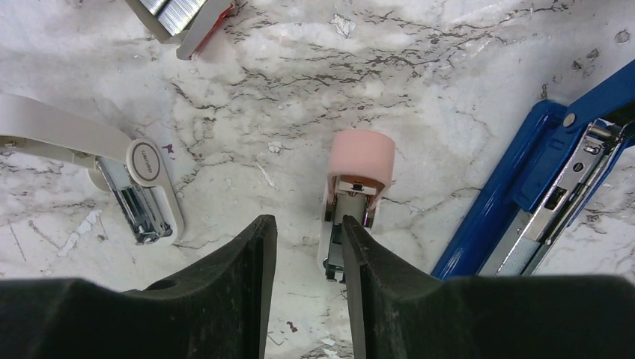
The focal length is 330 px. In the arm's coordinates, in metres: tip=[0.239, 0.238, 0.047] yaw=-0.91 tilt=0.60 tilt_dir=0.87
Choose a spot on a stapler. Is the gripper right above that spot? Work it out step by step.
Stapler: at (572, 140)
Where the gripper would land: (318, 197)
Error right in the image: about 0.107 m
Error up in the image: about 0.038 m
Image right, in the arm's axes = (cos(yaw), sin(yaw)) = (cos(-0.91), sin(-0.91)) = (0.614, -0.790)
Image up, in the arm's axes = (-sin(yaw), cos(yaw)) = (0.790, 0.614)
Move = error right * image right + error up * image up = 0.107 * (0.614, -0.790) + 0.038 * (0.790, 0.614) = (0.096, -0.061) m
Goal = tip + move = (0.239, 0.238) + (0.096, -0.061) = (0.335, 0.177) m
Distance to move = sqrt(0.096^2 + (-0.061)^2) = 0.114 m
Lined up (within 0.02 m)? 0.114 >= 0.02, so no
